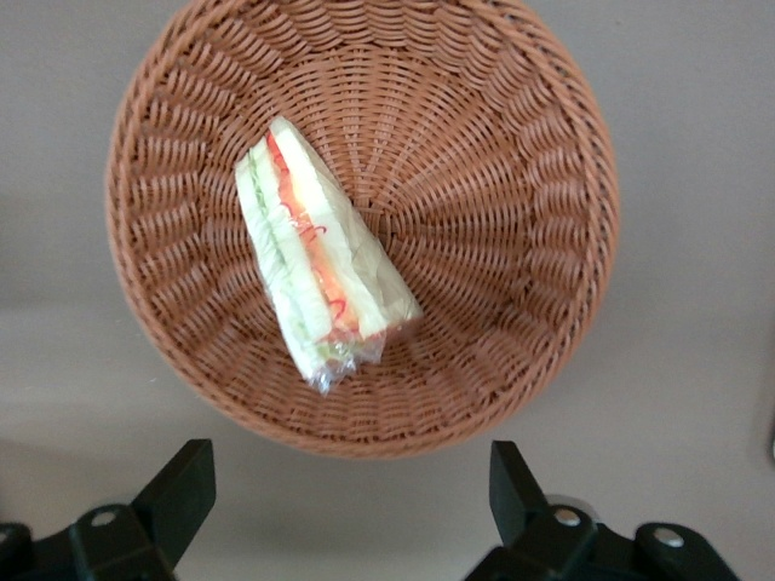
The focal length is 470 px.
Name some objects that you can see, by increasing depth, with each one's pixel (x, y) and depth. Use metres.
1. wrapped sandwich: [333, 291], 0.221 m
2. brown wicker basket: [466, 137], 0.287 m

